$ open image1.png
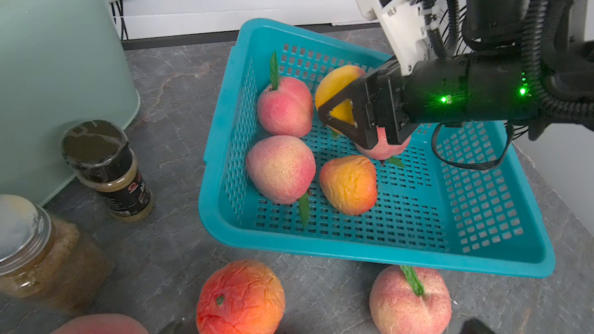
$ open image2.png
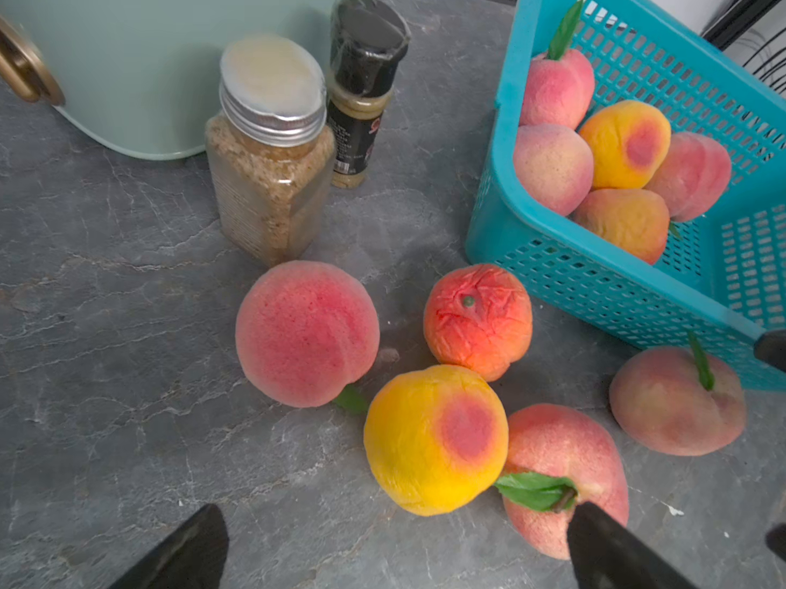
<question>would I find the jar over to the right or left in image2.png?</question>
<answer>Left</answer>
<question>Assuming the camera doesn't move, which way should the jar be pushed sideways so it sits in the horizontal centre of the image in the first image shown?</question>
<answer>Right</answer>
